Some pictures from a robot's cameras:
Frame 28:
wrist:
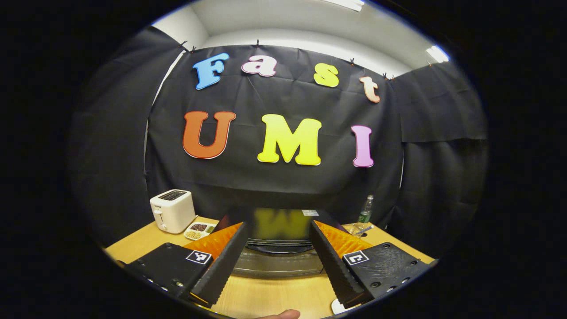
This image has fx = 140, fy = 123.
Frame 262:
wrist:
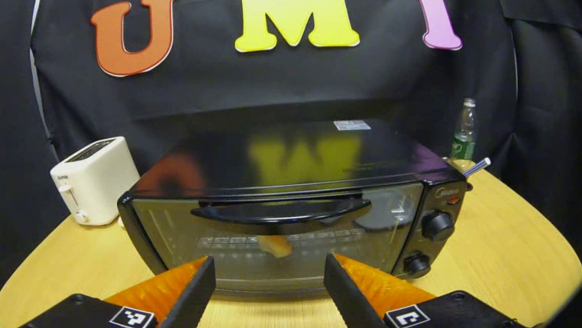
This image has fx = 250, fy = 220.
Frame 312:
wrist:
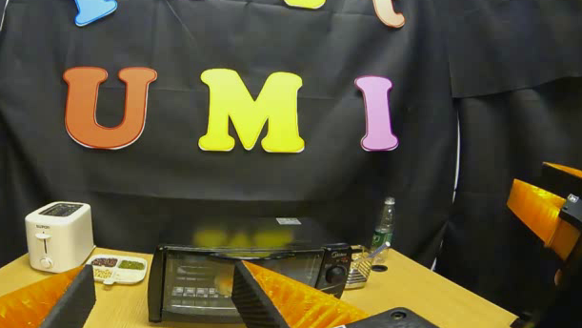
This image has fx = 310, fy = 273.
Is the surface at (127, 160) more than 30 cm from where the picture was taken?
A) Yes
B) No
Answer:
A
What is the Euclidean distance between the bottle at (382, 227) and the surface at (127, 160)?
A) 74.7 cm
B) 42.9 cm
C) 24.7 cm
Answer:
A
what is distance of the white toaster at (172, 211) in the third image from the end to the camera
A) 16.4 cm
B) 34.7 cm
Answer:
B
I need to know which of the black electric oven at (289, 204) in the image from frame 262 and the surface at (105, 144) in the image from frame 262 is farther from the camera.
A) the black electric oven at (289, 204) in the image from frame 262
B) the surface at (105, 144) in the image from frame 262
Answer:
B
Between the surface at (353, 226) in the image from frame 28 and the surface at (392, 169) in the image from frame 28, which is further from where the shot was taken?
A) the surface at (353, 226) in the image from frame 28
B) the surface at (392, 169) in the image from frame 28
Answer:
B
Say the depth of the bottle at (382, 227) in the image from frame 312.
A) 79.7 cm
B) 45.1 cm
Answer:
A
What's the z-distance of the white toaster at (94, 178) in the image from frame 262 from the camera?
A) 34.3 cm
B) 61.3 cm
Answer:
A
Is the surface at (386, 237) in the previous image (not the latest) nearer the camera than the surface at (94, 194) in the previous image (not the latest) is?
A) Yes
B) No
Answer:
A
